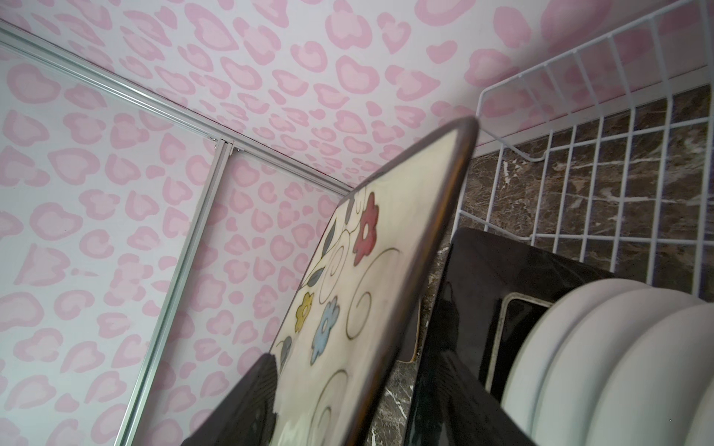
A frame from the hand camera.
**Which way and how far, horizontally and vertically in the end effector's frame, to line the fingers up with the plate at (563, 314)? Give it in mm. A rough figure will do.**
right by 137 millimetres / down by 35 millimetres

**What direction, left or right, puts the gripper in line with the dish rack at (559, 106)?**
right

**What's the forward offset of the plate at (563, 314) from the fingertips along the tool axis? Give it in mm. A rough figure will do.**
60 millimetres

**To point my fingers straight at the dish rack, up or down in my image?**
up

